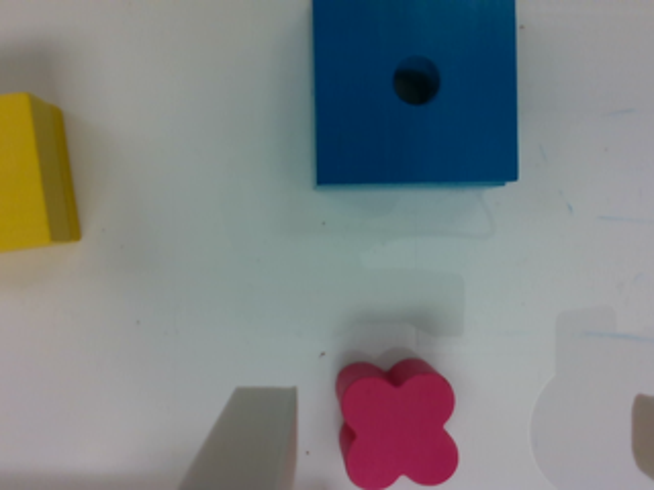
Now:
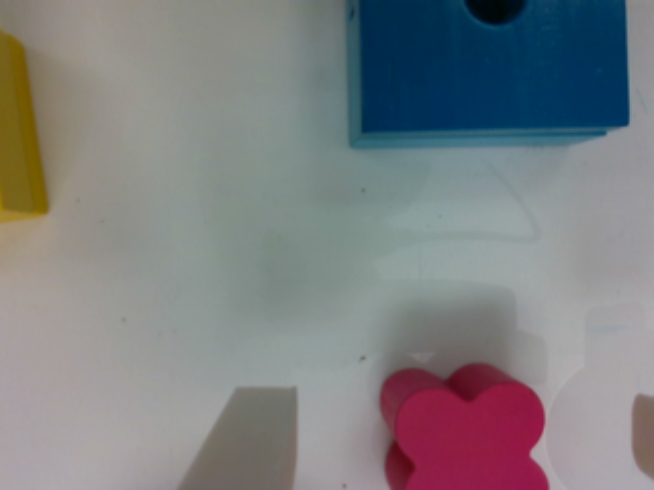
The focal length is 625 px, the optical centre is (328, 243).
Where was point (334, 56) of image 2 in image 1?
[301, 120]
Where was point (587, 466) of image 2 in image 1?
[497, 441]
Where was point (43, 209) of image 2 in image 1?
[77, 237]
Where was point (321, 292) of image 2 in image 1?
[290, 303]
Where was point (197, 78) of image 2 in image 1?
[195, 137]
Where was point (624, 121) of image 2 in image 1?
[514, 177]
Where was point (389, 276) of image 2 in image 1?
[343, 291]
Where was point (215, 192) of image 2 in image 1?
[208, 225]
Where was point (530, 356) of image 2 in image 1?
[452, 354]
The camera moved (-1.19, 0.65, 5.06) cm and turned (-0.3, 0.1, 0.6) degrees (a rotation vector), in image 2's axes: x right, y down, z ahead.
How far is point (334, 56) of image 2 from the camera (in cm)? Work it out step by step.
Match in image 1: (301, 120)
Lens distortion: small
Corrected for the turn = (301, 120) rotated by (0.3, -0.1, -0.6) degrees = (299, 117)
Shift in y = 117 - 56 = 61 px
Pixels from centre = 117 - 243 = -126 px
Depth = (focal length * move down - pixels from centre * move ahead) / shift = (625 * 0.65 - (-126) * 5.06) / 61 = (406.25 - (-637.56)) / 61 = 1043.81 / 61 = 17.1 cm
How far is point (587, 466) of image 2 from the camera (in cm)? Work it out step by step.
Match in image 1: (497, 441)
Lens distortion: small
Corrected for the turn = (497, 441) rotated by (0.3, -0.1, -0.6) degrees = (498, 436)
Shift in x = 498 - 587 = -89 px
Pixels from centre = 498 - 328 = 170 px
Depth = (focal length * move right - pixels from centre * move ahead) / shift = (625 * (-1.19) - 170 * 5.06) / (-89) = (-743.75 - 860.2) / (-89) = -1603.95 / (-89) = 18.0 cm
